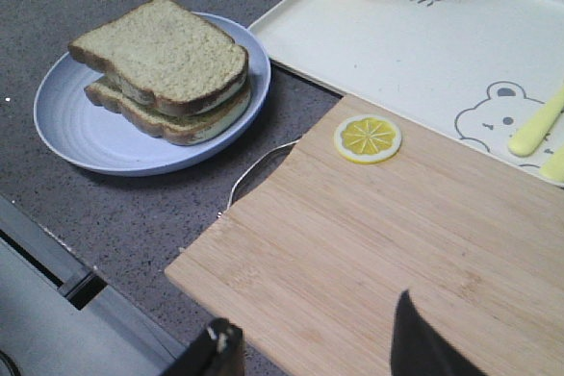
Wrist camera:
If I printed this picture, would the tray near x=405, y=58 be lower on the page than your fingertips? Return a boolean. False.
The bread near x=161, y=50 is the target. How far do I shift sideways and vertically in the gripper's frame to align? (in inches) The sideways and vertical offset from the gripper's axis to the bread near x=161, y=50 is 5.4 inches left and 2.5 inches up.
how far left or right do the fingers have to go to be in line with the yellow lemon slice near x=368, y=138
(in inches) For the yellow lemon slice near x=368, y=138: 2.0 inches right.
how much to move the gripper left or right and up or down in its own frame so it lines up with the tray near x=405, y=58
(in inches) To line the gripper up with the tray near x=405, y=58 in its own frame, it should move 3.9 inches right and 2.1 inches up.
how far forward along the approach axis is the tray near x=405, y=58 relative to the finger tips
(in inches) That'd be 16.9 inches.
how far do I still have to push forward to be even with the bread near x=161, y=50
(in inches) Looks like 14.5 inches.
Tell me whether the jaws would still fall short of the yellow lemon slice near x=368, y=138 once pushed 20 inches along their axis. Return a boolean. false
